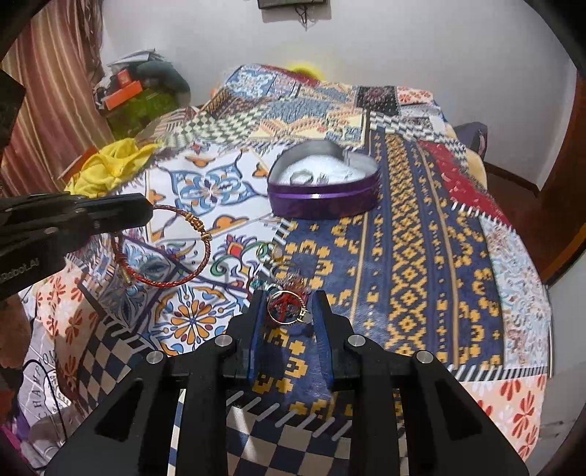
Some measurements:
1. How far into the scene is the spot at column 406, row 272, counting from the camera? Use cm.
13.9 centimeters.
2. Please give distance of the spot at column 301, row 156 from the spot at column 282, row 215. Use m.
0.078 meters.
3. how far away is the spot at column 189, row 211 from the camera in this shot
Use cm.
20.5 centimeters.
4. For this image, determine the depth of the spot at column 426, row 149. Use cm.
25.5 centimeters.
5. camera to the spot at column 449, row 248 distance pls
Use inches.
5.7 inches.
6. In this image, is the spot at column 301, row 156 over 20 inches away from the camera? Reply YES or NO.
NO.
